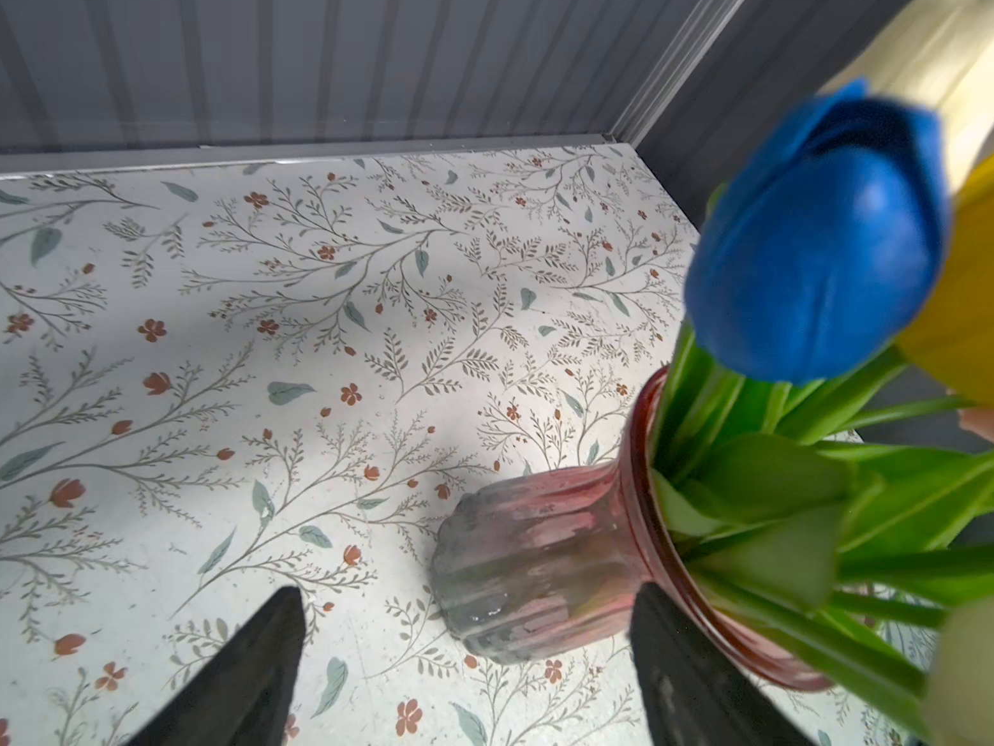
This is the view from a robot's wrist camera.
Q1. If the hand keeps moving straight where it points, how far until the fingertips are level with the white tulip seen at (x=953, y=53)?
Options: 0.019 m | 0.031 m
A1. 0.031 m

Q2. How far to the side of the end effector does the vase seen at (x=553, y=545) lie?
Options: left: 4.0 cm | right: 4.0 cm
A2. right: 4.0 cm

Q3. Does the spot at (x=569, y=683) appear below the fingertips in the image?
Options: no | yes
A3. yes

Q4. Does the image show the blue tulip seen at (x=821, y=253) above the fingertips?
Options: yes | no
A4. yes

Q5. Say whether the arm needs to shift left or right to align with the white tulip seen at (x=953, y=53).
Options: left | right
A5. right

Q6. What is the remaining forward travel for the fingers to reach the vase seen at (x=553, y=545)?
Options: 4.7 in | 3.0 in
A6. 3.0 in

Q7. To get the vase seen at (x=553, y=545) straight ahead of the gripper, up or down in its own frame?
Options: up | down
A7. down

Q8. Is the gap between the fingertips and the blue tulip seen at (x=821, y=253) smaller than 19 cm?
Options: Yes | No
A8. Yes

